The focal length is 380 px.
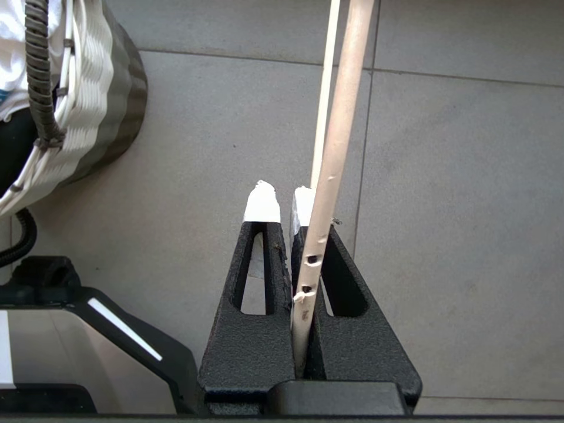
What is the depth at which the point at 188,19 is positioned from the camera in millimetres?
606

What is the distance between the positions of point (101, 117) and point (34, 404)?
34.2 centimetres

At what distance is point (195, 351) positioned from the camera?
0.697 meters

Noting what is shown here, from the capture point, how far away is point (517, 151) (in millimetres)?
722

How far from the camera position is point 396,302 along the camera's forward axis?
738 mm

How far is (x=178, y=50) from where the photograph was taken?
612 millimetres

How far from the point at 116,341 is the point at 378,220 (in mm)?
477

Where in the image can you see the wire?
(338, 130)

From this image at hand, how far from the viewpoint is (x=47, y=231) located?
62.7cm

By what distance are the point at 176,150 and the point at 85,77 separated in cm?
32.5

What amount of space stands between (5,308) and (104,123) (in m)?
0.235

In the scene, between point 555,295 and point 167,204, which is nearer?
point 167,204

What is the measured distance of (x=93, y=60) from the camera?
12.87 inches

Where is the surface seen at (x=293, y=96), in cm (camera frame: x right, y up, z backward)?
(1.7, 19.4, -65.0)

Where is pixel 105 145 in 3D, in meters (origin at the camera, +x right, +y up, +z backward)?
(-0.228, 0.085, -0.476)

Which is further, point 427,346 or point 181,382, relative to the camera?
point 427,346

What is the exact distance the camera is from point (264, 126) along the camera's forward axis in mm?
652

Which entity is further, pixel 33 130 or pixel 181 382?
pixel 181 382
